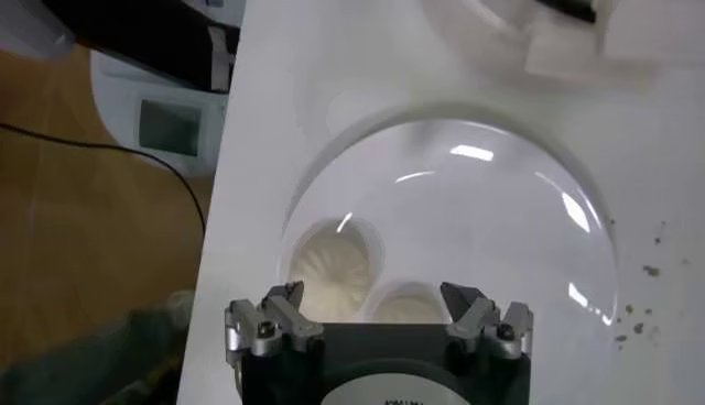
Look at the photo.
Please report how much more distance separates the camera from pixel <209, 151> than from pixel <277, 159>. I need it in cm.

56.2 cm

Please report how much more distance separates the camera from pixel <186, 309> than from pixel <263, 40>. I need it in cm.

80.0 cm

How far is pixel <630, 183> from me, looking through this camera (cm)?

34.5 cm

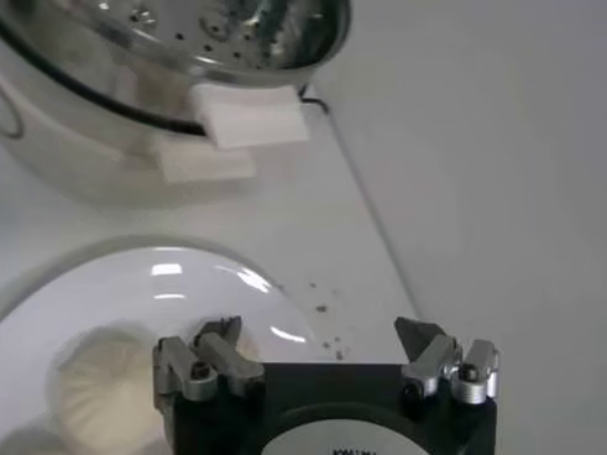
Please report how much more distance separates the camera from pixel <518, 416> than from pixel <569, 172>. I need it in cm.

8.5 cm

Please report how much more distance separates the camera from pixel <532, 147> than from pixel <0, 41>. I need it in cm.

16.9 cm

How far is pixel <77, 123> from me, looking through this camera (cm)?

31.3 cm

